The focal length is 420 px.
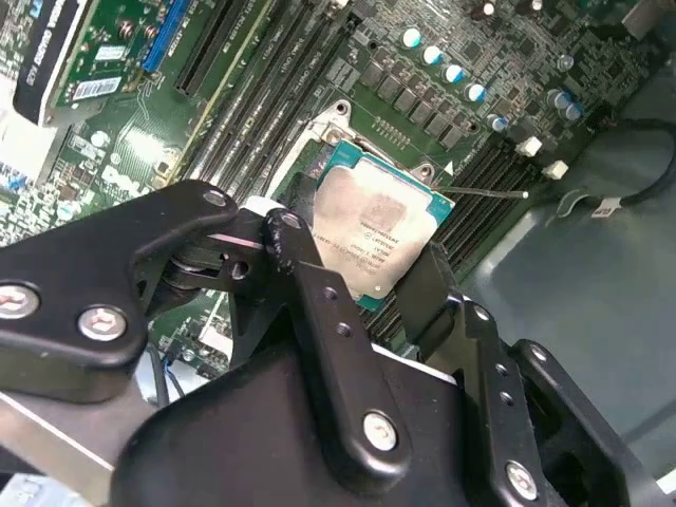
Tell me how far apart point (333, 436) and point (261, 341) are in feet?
0.12

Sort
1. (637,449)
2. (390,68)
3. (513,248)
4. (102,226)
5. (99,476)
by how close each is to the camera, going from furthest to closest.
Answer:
(513,248)
(390,68)
(637,449)
(102,226)
(99,476)

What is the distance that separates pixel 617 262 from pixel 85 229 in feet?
0.64

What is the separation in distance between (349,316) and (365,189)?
2.52 inches

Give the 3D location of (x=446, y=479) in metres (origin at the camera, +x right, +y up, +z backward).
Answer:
(0.018, -0.037, -0.068)

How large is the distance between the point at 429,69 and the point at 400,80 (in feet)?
0.05

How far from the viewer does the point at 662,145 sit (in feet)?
0.60

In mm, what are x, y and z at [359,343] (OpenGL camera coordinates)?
(4, -17, -77)

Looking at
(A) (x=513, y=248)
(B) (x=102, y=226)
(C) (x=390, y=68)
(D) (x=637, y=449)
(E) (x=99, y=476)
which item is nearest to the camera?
(E) (x=99, y=476)

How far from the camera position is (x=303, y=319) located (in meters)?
0.08

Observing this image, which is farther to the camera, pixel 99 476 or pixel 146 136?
pixel 146 136

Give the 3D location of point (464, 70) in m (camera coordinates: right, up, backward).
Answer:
(0.064, 0.091, -0.208)

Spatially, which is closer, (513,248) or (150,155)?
(150,155)

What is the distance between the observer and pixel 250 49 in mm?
199

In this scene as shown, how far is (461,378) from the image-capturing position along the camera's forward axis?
0.10 metres

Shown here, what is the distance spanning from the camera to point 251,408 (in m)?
0.06

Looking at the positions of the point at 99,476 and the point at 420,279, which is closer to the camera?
the point at 99,476

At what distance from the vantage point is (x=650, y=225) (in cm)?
17.3

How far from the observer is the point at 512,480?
0.07m

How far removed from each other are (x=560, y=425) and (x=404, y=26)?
0.18m

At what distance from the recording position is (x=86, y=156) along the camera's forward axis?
0.22 meters

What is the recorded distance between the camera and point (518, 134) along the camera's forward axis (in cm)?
20.5

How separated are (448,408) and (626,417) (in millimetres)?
95
